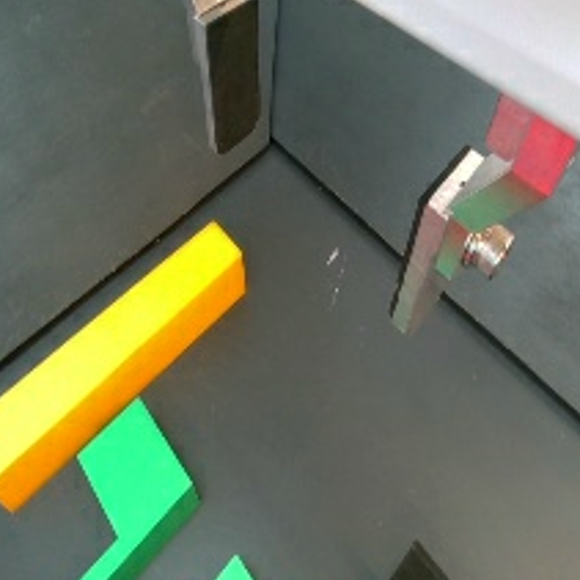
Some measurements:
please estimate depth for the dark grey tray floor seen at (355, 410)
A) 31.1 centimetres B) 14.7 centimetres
A) 31.1 centimetres
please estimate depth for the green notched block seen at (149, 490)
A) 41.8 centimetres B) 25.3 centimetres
B) 25.3 centimetres
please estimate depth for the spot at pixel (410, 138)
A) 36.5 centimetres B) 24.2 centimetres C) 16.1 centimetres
A) 36.5 centimetres
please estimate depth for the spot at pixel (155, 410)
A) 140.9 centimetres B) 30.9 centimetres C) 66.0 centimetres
B) 30.9 centimetres
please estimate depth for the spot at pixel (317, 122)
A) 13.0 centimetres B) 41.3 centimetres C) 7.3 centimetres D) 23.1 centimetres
B) 41.3 centimetres
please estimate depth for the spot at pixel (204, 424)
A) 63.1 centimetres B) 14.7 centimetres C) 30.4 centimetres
C) 30.4 centimetres
